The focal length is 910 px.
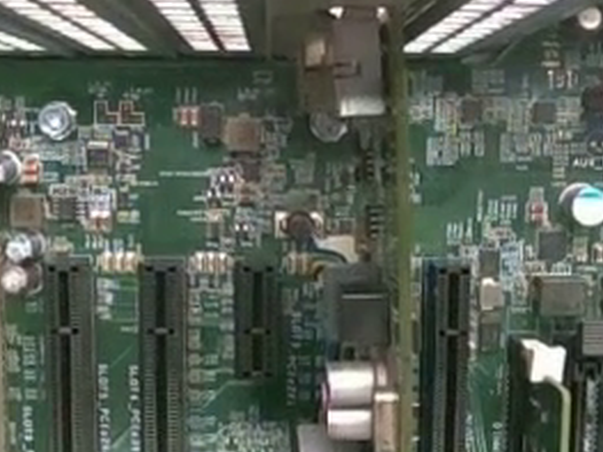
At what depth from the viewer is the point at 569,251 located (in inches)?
7.87

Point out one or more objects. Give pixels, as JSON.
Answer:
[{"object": "gpu", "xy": [397, 361]}]

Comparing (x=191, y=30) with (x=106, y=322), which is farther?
(x=106, y=322)

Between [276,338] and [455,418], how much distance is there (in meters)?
0.04

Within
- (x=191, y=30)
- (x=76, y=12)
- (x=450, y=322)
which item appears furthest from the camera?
(x=450, y=322)

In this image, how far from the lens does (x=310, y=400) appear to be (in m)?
0.20

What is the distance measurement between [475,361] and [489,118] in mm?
54

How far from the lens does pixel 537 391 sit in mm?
185

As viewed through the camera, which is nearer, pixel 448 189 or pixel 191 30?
pixel 191 30

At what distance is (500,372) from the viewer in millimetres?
202

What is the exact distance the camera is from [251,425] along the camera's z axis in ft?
0.66

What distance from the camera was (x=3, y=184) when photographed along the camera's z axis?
193 millimetres

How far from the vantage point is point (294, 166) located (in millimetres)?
197

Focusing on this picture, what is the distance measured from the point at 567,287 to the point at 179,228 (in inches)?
3.35

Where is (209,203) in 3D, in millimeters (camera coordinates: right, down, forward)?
(-20, -5, 197)

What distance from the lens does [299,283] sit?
199 mm

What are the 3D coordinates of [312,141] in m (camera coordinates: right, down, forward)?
(0.002, -0.018, 0.197)
